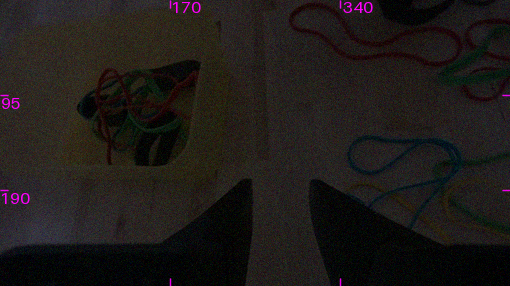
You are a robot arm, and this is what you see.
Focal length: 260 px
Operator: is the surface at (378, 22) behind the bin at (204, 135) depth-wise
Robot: Yes
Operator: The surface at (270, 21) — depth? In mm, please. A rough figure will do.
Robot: 253
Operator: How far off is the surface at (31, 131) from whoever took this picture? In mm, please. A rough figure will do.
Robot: 231
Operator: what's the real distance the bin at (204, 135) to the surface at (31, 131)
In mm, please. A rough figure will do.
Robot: 177
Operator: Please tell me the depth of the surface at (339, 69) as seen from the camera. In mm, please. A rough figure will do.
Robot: 217
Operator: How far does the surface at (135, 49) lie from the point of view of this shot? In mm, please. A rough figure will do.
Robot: 233
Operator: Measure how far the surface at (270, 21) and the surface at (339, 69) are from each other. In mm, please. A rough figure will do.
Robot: 88
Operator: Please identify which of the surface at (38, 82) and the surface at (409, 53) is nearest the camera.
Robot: surface at (409, 53)
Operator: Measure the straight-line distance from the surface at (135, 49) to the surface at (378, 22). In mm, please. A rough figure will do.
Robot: 215
